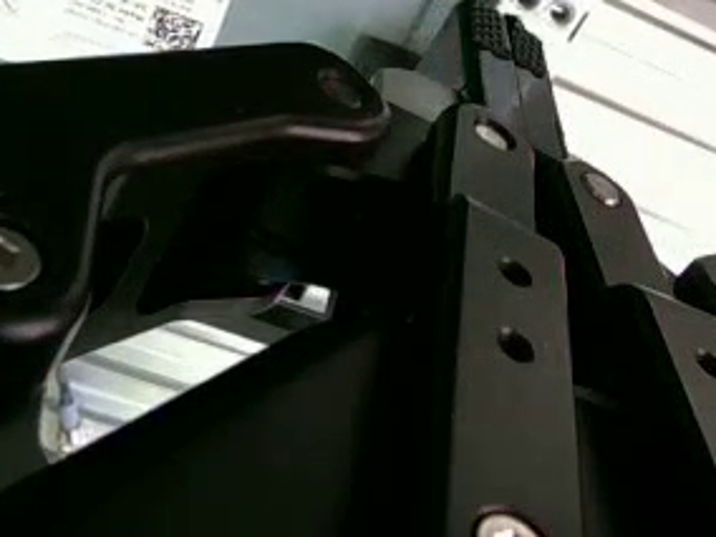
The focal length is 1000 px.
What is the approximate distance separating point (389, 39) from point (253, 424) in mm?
134

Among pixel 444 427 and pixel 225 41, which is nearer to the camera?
pixel 444 427

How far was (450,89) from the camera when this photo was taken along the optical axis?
0.143 meters

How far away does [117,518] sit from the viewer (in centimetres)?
6.7

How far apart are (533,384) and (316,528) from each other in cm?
2.1

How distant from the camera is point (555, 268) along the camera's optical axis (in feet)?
0.326

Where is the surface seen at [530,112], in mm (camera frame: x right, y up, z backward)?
(24, 22, -138)

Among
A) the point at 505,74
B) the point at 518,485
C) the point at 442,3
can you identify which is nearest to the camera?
the point at 518,485

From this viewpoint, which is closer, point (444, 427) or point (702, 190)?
point (444, 427)

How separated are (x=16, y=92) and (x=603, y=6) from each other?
0.311 m

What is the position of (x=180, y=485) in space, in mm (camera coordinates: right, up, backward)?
(-12, -14, -71)

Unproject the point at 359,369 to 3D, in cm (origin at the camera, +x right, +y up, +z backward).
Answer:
(0.0, -0.8, -8.8)

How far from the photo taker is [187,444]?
0.243 ft

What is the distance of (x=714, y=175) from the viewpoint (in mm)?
413

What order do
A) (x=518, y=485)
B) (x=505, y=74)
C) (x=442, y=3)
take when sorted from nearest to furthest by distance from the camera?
(x=518, y=485) → (x=505, y=74) → (x=442, y=3)

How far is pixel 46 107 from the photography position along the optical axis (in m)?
0.090

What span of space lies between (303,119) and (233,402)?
37 millimetres

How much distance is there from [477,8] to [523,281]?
0.230ft

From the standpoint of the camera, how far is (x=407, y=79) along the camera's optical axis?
13.7 cm

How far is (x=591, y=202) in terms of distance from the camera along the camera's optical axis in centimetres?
12.2

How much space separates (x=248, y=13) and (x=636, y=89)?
23.2 centimetres

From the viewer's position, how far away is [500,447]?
0.242 feet
